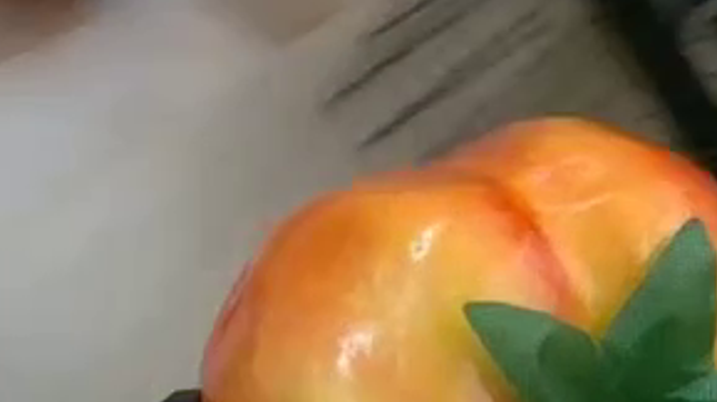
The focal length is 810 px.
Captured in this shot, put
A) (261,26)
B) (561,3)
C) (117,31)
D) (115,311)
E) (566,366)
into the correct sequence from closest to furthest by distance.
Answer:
(566,366), (115,311), (117,31), (261,26), (561,3)

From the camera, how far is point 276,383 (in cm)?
8.7

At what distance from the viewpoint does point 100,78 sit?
299 mm

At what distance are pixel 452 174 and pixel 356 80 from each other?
0.965ft

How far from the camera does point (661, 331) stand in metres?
0.080

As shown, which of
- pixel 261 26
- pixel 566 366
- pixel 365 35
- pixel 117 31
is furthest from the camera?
pixel 365 35

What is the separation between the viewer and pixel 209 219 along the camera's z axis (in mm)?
305

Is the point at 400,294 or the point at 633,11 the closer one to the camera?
the point at 400,294

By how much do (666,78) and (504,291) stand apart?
55.3cm

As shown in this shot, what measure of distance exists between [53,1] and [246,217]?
0.102 m

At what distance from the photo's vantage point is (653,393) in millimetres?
80

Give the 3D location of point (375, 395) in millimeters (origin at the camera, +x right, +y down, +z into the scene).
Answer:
(2, 20, 82)

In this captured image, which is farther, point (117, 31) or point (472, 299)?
point (117, 31)

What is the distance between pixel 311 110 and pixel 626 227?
27.9 cm

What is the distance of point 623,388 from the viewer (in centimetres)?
8.0

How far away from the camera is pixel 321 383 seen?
84 millimetres

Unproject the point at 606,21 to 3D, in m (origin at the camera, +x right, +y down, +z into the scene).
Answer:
(0.176, -0.126, 0.575)

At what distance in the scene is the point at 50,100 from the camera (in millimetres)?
283

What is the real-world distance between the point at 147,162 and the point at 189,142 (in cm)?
2.1

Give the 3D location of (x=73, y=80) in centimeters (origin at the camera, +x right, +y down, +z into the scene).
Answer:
(-9.9, -4.1, 29.1)

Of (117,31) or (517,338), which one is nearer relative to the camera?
(517,338)

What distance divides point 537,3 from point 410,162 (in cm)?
19.2

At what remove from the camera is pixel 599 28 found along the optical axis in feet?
1.856
